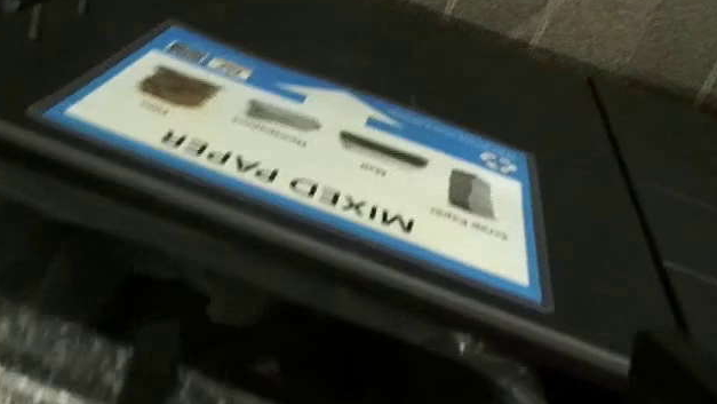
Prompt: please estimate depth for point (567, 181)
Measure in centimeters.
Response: 60.5 centimeters

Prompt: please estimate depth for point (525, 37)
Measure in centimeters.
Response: 103.5 centimeters

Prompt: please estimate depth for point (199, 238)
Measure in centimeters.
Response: 43.0 centimeters

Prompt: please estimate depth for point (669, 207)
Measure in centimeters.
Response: 62.3 centimeters

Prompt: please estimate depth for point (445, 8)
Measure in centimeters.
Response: 103.2 centimeters

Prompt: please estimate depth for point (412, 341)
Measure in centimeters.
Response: 45.0 centimeters

